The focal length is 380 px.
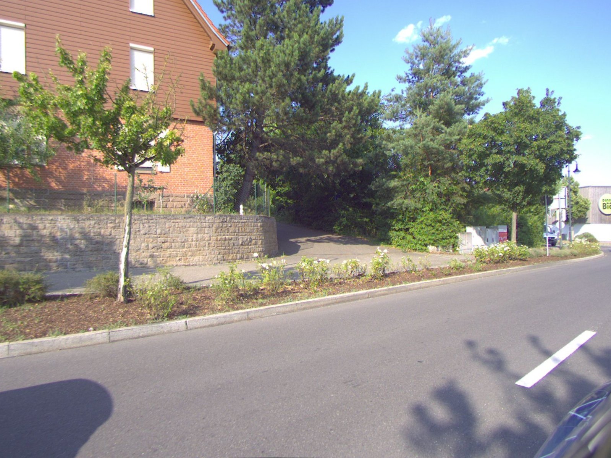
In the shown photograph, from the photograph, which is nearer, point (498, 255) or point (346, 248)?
point (498, 255)

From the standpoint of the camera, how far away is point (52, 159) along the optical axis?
12.9 metres

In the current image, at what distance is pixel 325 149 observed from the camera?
15.6 meters

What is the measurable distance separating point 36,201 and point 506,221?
25623mm

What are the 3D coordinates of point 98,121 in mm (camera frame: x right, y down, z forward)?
(-3067, -1538, 5378)

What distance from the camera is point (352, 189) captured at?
2602 centimetres

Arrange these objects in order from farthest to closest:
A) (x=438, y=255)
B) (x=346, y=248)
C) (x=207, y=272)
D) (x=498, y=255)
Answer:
(x=346, y=248) > (x=438, y=255) > (x=498, y=255) > (x=207, y=272)

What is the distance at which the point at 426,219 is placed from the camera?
19301 mm

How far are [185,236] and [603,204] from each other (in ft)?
225

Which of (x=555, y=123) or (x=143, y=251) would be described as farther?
(x=555, y=123)

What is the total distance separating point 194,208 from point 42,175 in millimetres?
5482

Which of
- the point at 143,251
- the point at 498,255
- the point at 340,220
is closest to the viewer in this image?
the point at 143,251

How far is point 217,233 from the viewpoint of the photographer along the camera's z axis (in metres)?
13.0

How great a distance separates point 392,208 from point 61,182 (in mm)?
15459

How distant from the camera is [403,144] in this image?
17.7 metres

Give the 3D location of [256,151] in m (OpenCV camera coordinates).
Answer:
(-2.48, -3.73, 18.82)

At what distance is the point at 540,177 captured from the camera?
51.4ft

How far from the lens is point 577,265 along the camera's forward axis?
16.0 meters

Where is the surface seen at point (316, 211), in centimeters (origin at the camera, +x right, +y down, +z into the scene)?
(75, -123, 2804)

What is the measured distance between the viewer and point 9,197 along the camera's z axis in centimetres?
1016

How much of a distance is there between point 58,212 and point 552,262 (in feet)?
60.9

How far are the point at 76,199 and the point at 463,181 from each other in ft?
55.3

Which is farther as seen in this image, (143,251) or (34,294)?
(143,251)
